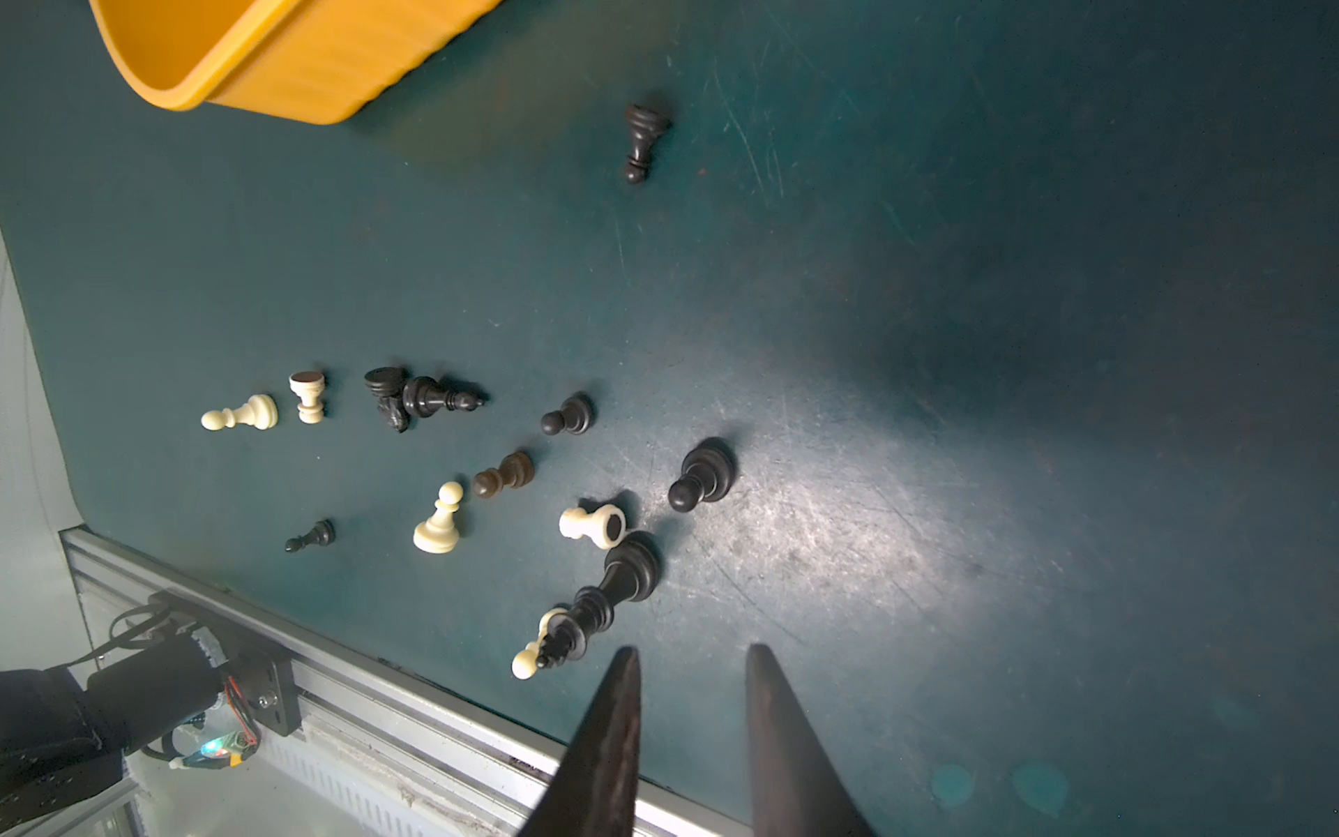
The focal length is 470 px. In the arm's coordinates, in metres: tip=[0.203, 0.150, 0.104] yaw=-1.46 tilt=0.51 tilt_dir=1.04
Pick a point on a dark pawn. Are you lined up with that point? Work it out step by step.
Dark pawn: pixel (648, 126)
Spot straight below the gripper: (784, 509)
Offset right in the image ≈ -0.051 m
Offset up in the image ≈ 0.132 m
Image right, in the arm's axes = (cos(yaw), sin(yaw)) = (cos(-1.46), sin(-1.46)) = (0.111, -0.994)
Image up, in the arm's axes = (-sin(yaw), cos(yaw)) = (0.994, 0.111)
Move = offset right × image right + offset up × image up = -0.051 × (0.111, -0.994) + 0.132 × (0.994, 0.111) = (0.126, 0.065) m
Target = tip + move = (0.203, 0.150) + (0.126, 0.065) = (0.329, 0.215) m
Length of the move = √(0.126² + 0.065²) = 0.142 m
Lined up (within 0.02 m)? 0.142 ≥ 0.02, so no
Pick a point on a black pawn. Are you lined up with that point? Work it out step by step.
Black pawn: pixel (574, 416)
Spot straight below the gripper: (784, 509)
Offset right in the image ≈ -0.090 m
Offset up in the image ≈ 0.029 m
Image right, in the arm's axes = (cos(yaw), sin(yaw)) = (cos(-1.46), sin(-1.46)) = (0.111, -0.994)
Image up, in the arm's axes = (-sin(yaw), cos(yaw)) = (0.994, 0.111)
Move = offset right × image right + offset up × image up = -0.090 × (0.111, -0.994) + 0.029 × (0.994, 0.111) = (0.019, 0.093) m
Target = tip + move = (0.203, 0.150) + (0.019, 0.093) = (0.222, 0.243) m
Length of the move = √(0.019² + 0.093²) = 0.095 m
Lined up (within 0.02 m)? 0.095 ≥ 0.02, so no
